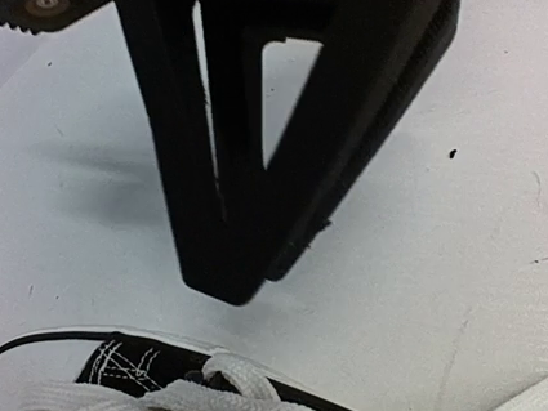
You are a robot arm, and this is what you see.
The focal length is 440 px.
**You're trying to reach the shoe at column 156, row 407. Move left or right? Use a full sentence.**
Relative to the end effector, the shoe at column 156, row 407 falls on the left.

